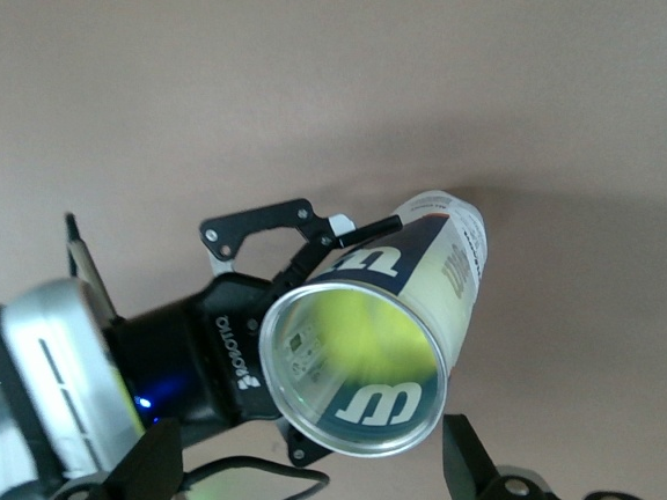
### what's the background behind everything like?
a plain beige-grey surface

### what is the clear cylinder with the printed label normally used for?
holding tennis balls

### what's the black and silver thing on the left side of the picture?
a robot arm with a gripper

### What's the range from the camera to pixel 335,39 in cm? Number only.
34.8

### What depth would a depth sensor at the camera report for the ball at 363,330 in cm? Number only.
24.4

